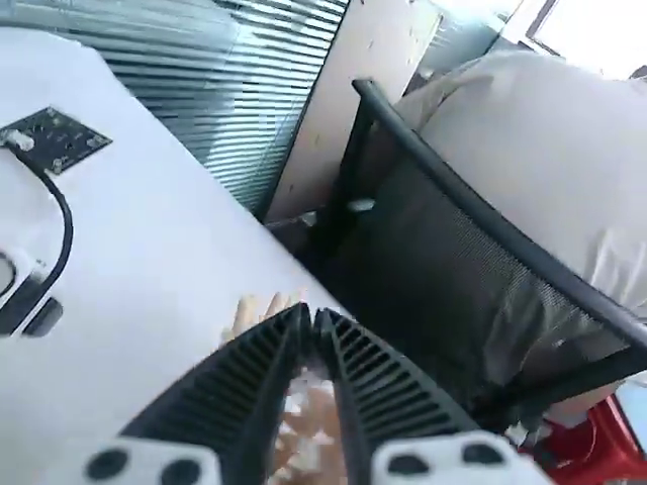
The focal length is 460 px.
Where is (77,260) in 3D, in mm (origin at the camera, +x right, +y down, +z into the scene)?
(-215, 22, 411)

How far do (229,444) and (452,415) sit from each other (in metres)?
0.04

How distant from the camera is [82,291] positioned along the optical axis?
1.298 feet

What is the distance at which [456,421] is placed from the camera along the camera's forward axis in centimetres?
8.8

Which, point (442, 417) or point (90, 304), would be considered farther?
point (90, 304)

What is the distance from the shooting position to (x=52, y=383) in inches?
13.34

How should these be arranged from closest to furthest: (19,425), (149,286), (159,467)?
1. (159,467)
2. (19,425)
3. (149,286)

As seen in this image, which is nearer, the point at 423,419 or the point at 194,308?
the point at 423,419

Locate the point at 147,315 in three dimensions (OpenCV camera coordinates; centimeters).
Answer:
(-15.1, 7.1, 40.8)

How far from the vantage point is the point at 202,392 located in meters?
0.09

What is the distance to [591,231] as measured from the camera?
510 millimetres

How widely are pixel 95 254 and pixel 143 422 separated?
38.0cm

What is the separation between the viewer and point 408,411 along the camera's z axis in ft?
0.30

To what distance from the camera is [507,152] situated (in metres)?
0.55

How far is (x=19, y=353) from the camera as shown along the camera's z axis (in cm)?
34.2

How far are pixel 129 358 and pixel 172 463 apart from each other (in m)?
0.34

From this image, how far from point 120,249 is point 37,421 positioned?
0.17 meters

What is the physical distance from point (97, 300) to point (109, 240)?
0.229 ft

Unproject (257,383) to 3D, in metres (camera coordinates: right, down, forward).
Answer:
(-0.013, 0.032, 0.099)

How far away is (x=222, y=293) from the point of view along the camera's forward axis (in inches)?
18.23

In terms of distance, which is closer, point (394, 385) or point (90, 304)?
point (394, 385)

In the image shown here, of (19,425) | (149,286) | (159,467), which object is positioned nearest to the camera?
(159,467)
